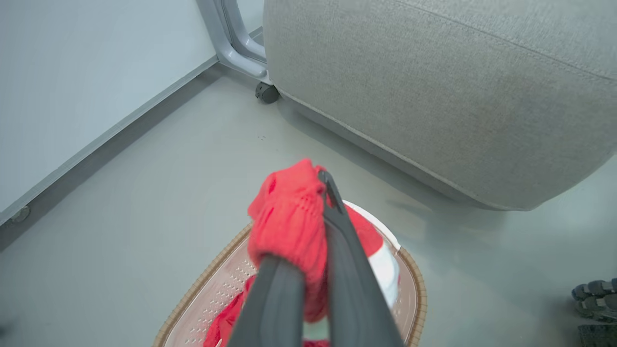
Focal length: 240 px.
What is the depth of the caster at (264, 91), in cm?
63.0
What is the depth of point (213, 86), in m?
0.689
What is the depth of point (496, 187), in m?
0.337
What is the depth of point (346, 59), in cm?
34.8
